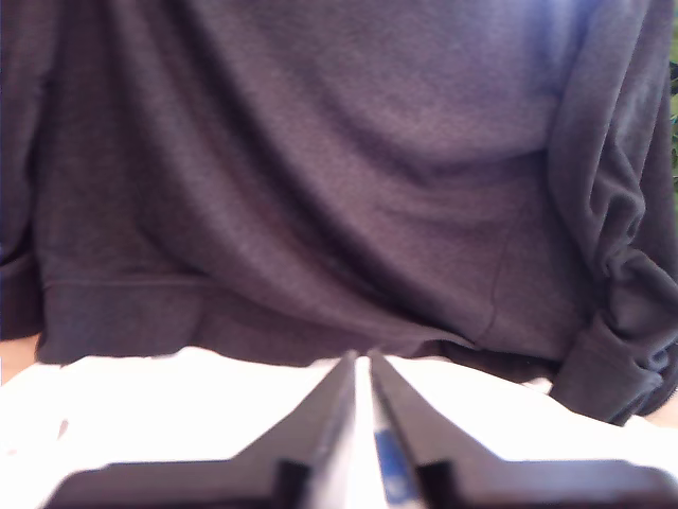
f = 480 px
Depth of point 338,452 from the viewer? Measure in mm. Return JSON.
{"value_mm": 98}

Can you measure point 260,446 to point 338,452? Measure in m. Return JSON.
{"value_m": 0.021}

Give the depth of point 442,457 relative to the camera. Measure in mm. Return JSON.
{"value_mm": 78}

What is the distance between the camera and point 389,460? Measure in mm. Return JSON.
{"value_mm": 97}

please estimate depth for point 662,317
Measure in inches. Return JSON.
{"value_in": 20.5}

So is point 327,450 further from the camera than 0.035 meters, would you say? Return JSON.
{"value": true}

